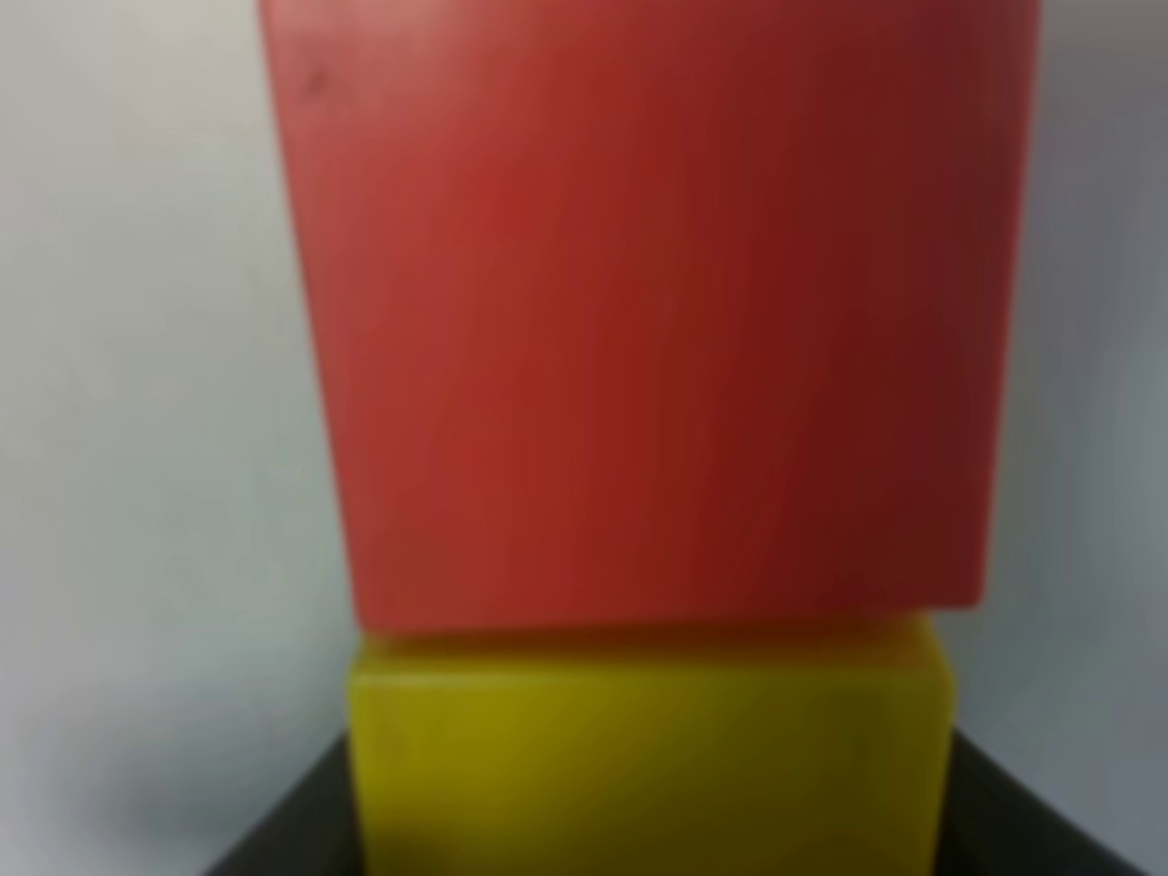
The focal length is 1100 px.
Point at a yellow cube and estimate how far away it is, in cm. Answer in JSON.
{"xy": [648, 750], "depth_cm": 8.3}
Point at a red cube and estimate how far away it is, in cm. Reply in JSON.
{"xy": [637, 311], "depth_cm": 7.2}
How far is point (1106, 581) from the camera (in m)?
0.112
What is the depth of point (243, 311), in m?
0.103
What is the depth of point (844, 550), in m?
0.077
